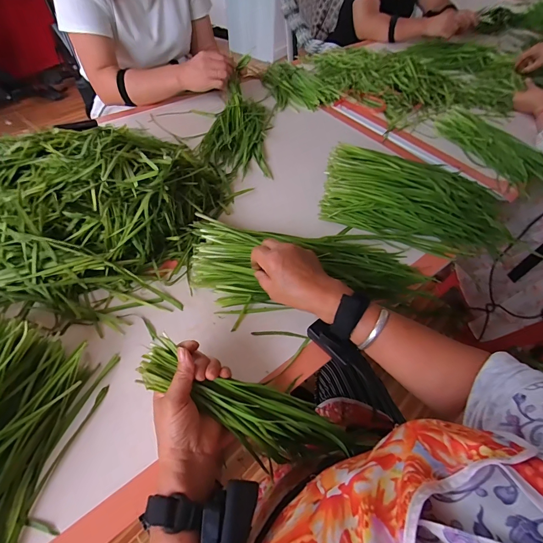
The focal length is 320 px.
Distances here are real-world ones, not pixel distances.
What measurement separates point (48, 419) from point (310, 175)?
584 mm

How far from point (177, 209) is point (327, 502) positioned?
0.441 metres

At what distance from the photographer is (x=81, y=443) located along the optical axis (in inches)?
14.43

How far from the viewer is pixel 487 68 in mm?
1056

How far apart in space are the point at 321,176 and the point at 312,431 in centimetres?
48.3

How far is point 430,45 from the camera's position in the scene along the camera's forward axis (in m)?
1.261

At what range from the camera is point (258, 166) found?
0.692m

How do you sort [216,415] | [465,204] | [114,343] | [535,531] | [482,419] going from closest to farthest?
[535,531], [482,419], [216,415], [114,343], [465,204]

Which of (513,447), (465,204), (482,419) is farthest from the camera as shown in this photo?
(465,204)

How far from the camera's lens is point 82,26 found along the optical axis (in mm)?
828

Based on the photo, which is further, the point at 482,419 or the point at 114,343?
the point at 114,343

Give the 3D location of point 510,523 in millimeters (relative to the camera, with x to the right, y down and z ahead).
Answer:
(136, 143, 183)

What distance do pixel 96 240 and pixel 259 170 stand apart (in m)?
0.352

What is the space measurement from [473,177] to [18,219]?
2.884ft

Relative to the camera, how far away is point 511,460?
0.210 meters

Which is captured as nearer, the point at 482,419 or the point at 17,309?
the point at 482,419

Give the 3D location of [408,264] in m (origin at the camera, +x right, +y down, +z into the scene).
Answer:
(0.238, -0.012, 0.562)

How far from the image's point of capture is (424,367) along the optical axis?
0.353m

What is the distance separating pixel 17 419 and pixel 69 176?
1.075ft

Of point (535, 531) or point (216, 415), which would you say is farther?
point (216, 415)

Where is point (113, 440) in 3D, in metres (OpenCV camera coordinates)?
(-0.182, 0.195, 0.372)

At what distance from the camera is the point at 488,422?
0.294 metres

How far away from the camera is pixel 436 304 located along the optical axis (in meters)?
1.408
